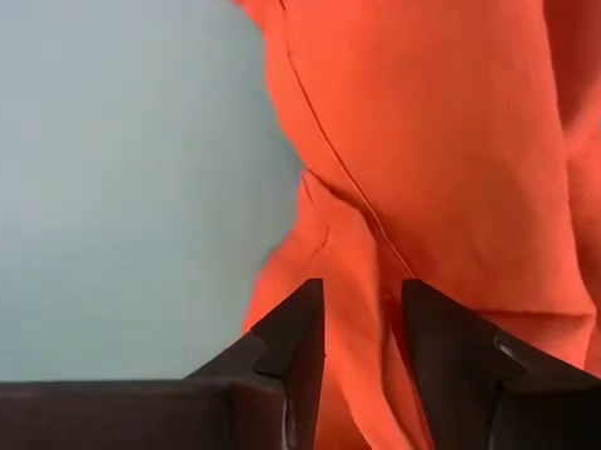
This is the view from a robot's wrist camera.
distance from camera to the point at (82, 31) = 134 mm
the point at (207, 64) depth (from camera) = 140 mm
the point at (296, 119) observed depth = 132 mm
